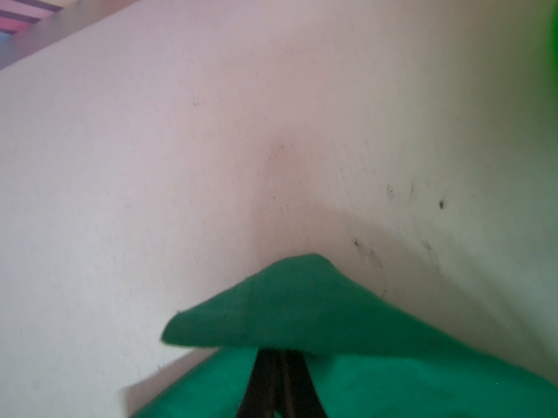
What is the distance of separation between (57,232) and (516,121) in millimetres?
230

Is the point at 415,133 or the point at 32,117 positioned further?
the point at 32,117

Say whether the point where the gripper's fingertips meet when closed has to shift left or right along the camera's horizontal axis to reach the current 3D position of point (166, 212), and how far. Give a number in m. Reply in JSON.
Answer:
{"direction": "left", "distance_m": 0.056}

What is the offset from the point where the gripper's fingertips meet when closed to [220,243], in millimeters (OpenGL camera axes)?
(-26, 34, -22)

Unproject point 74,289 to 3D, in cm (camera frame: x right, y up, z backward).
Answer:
(-11.3, -4.2, -12.7)

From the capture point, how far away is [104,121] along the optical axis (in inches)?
5.04

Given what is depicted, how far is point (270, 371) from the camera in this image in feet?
0.230

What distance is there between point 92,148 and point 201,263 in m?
0.087

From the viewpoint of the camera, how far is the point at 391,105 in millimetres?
107

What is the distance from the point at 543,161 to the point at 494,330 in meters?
0.068

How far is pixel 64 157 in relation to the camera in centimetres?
13.1

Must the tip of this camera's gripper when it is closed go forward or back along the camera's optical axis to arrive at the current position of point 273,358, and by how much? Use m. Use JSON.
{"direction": "back", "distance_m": 0.019}

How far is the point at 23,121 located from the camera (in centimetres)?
13.6

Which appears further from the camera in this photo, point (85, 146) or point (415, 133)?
point (85, 146)

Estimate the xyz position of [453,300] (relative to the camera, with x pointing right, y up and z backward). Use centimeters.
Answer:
(7.5, -3.7, -10.2)

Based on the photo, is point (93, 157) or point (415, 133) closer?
point (415, 133)

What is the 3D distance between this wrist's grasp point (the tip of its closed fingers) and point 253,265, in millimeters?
33

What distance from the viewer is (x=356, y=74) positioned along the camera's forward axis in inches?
4.30

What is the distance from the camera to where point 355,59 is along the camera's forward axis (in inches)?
4.31

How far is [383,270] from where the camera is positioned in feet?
0.349

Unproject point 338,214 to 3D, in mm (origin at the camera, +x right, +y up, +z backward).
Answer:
(27, -2, -109)

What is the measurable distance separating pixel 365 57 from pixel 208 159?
87 mm

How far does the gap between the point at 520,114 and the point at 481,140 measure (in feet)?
0.057

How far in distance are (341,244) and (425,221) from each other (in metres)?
0.037

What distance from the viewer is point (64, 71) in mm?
133
